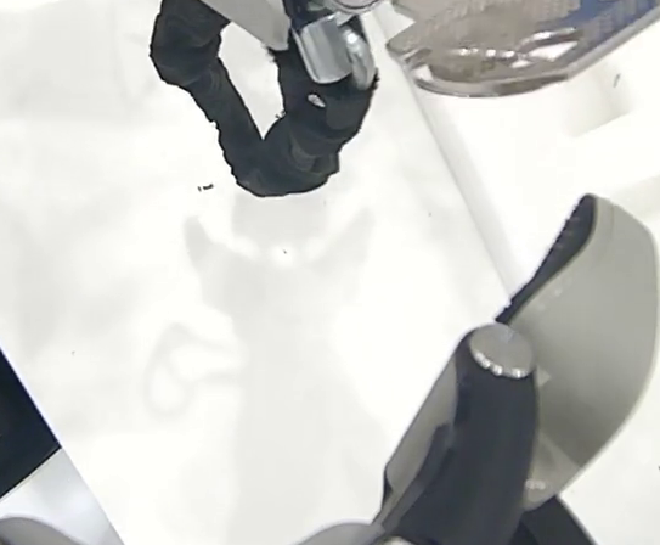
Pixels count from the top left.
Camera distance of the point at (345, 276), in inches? Approximately 18.2 inches.
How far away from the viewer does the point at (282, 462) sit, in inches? Estimated at 18.4 inches.
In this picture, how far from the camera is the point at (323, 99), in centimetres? I'd estimate 15.2 centimetres.
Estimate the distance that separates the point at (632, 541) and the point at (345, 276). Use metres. I'd say 0.288 metres.
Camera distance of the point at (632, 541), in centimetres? The camera is 49.3 centimetres from the point at (632, 541).
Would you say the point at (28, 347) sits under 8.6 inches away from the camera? No
